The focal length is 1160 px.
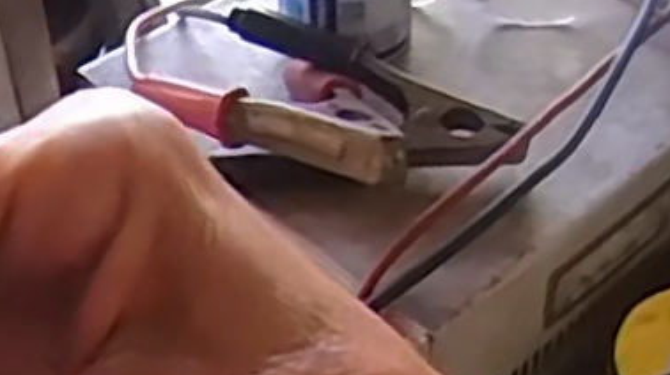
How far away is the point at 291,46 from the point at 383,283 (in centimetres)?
12.1

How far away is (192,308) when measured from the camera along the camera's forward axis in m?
0.167

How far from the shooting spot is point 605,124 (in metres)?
0.500

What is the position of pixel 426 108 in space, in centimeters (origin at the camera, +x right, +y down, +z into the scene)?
(3.7, -3.2, 47.4)

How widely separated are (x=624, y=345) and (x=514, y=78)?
130 millimetres

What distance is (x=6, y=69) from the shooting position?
51.9cm

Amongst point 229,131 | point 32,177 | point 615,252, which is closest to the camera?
point 32,177

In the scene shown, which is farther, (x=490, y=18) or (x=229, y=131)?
(x=490, y=18)

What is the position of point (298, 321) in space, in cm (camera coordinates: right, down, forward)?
(-0.5, 2.0, 17.1)

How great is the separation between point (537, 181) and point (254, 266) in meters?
0.318

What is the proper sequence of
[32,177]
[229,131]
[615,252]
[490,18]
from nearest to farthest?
1. [32,177]
2. [229,131]
3. [615,252]
4. [490,18]

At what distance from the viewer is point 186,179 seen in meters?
0.170

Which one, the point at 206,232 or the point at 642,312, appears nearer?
the point at 206,232

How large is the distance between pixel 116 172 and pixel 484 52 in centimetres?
40.4

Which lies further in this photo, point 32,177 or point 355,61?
point 355,61

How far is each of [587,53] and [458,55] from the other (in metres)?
0.061

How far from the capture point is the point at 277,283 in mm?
171

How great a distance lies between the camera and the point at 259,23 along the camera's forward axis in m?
0.500

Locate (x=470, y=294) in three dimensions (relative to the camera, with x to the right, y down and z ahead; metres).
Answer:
(0.051, 0.040, 0.438)

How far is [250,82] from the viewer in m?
0.540

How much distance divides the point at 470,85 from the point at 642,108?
0.251 feet

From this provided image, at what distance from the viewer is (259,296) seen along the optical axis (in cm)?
16.9

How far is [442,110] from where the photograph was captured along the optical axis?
473mm
